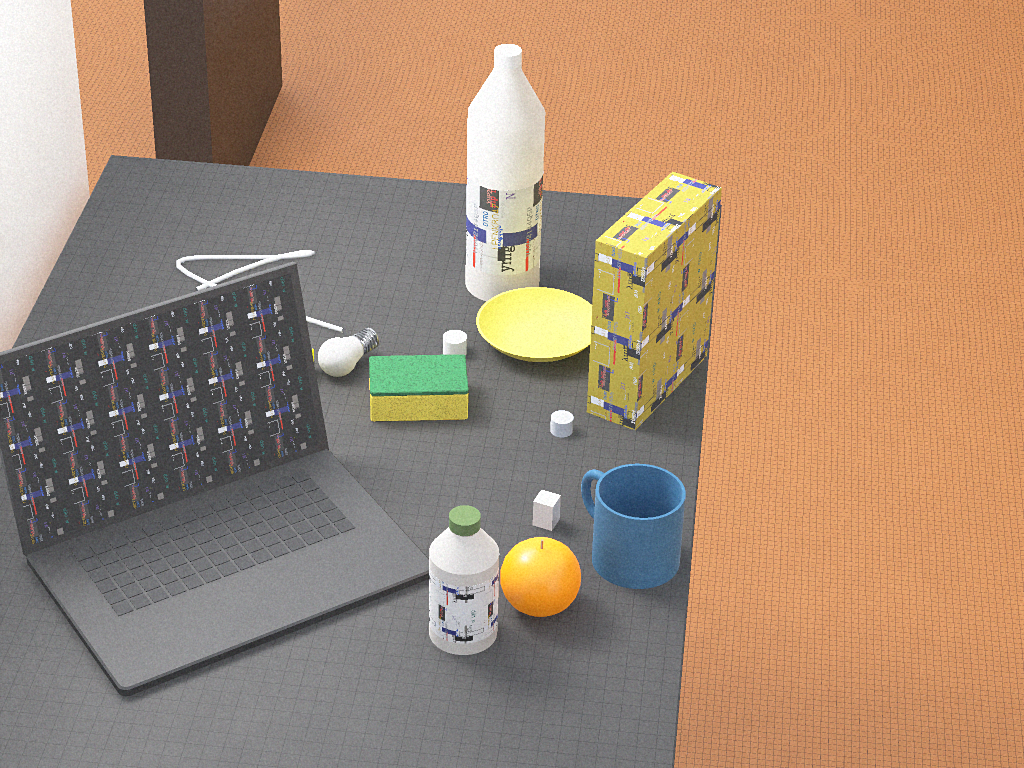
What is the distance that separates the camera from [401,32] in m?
5.127

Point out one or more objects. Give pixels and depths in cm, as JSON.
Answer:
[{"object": "sponge", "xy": [418, 387], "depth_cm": 250.7}, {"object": "block", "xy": [546, 510], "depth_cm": 236.7}]

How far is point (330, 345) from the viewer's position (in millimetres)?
2566

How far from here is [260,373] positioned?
2396 mm

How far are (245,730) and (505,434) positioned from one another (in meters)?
0.519

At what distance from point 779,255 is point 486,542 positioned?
233.9 centimetres

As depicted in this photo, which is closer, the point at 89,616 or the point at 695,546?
the point at 89,616

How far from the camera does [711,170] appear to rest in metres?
4.671

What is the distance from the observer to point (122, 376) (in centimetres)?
231.5

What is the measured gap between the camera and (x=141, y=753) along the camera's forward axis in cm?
210.7

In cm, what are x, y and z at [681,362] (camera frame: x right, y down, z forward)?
(18.9, -2.4, 257.4)

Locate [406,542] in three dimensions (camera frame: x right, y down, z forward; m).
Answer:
(-0.107, 0.161, 2.340)

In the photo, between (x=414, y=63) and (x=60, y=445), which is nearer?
(x=60, y=445)

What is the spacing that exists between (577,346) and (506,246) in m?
0.146

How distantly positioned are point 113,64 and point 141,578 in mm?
2875

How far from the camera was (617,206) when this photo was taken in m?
2.899

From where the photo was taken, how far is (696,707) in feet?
11.187

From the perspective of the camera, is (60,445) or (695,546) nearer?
(60,445)
